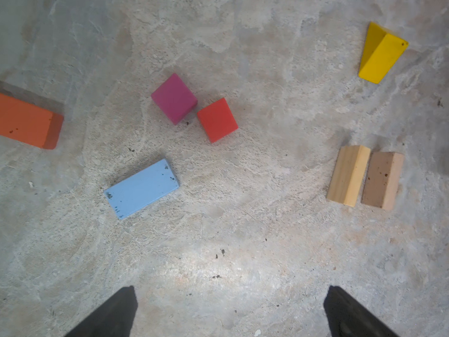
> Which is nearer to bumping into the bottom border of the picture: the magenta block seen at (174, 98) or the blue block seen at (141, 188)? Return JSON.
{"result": "the blue block"}
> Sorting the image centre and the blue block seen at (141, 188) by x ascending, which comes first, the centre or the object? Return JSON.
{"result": "the object"}
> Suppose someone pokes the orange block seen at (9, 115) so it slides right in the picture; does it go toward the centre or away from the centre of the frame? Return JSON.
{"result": "toward the centre"}
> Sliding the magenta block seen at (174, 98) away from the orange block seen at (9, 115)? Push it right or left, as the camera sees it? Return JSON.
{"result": "right"}
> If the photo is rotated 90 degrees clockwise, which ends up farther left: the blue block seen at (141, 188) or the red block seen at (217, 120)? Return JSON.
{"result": "the blue block"}
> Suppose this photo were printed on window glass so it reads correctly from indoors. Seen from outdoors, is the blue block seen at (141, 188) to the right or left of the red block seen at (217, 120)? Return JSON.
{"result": "right"}
